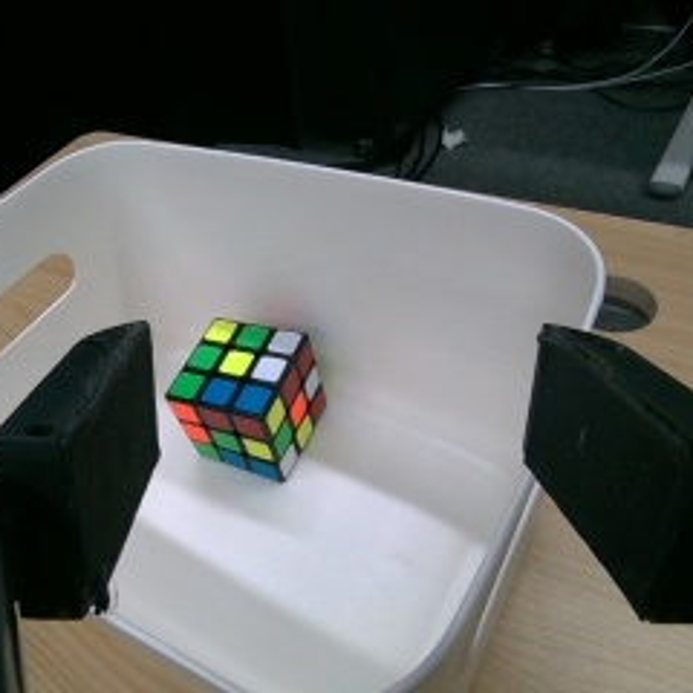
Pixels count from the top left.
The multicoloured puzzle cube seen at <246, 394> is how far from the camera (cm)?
29.6 centimetres
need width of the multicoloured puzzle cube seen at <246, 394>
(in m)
0.079 metres
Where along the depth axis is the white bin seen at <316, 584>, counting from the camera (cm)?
29.0 centimetres
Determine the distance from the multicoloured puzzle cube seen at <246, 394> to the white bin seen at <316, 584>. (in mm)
94 millimetres
